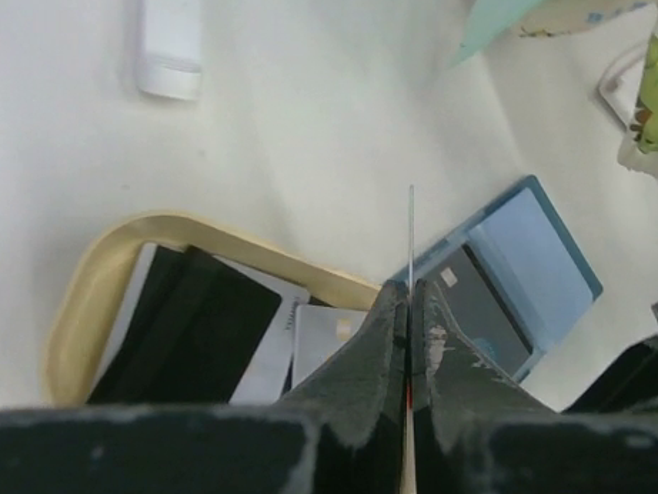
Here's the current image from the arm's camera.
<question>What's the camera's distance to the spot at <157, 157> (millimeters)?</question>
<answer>approx. 328 millimeters</answer>
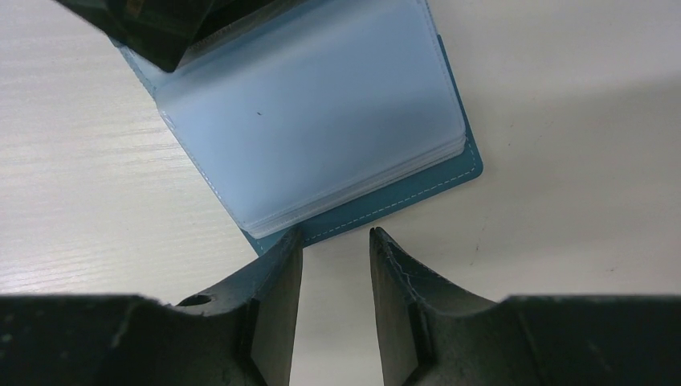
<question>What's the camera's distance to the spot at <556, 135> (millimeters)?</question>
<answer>approx. 148 millimeters</answer>
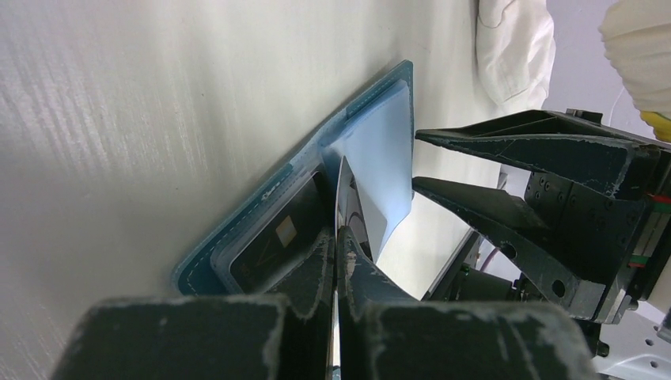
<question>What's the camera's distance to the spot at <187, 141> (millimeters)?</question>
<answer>approx. 98 millimeters</answer>
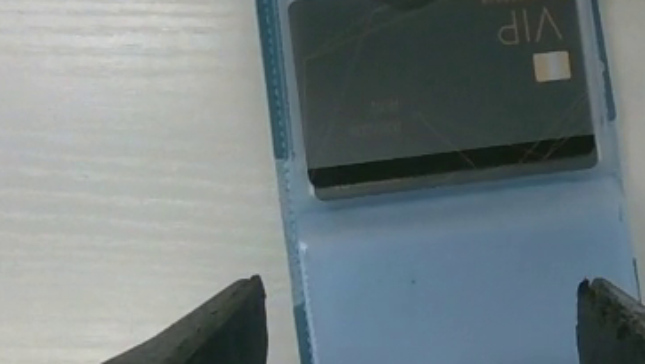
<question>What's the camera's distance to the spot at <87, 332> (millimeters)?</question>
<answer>approx. 223 millimeters</answer>
